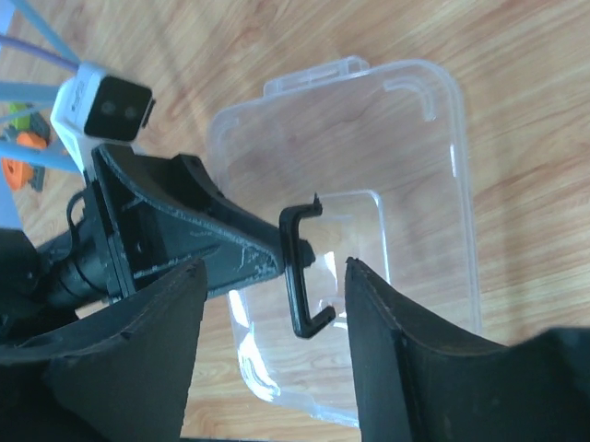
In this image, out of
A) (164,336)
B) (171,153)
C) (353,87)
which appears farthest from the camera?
(171,153)

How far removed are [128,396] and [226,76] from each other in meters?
0.33

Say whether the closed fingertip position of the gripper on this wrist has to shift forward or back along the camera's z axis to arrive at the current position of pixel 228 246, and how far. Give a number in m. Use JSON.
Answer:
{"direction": "forward", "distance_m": 0.053}

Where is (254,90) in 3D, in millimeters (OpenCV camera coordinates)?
(-35, -114, 343)

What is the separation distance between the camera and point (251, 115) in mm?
350

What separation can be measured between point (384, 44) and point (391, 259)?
0.490ft

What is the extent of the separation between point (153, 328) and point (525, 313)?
23.1 centimetres

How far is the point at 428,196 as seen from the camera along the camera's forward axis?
0.27 m

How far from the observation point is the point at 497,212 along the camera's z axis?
9.51 inches

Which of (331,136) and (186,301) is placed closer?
(186,301)

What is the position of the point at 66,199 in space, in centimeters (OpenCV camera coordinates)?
(-36.5, -3.5, 62.1)

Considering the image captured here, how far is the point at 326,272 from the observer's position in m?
0.33

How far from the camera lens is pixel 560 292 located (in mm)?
229

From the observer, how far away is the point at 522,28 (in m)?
0.22

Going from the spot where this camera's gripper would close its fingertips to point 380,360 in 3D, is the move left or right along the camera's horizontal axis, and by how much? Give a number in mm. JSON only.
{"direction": "right", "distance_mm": 27}

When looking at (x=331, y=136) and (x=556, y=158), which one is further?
(x=331, y=136)

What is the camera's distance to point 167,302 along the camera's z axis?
10.2 centimetres

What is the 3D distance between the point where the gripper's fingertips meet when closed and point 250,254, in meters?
0.05

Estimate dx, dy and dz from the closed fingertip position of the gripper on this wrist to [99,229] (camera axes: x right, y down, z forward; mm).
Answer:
(-102, -12, 73)

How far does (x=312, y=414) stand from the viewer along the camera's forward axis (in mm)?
367

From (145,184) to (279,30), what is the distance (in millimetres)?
182

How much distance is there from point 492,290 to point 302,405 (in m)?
0.21

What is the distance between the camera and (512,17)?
220 mm

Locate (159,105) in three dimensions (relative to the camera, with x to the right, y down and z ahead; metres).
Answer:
(-0.148, -0.127, 0.430)

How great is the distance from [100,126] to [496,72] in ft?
0.79

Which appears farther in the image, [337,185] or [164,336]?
[337,185]

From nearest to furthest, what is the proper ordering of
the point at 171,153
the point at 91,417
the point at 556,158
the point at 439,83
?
1. the point at 91,417
2. the point at 556,158
3. the point at 439,83
4. the point at 171,153
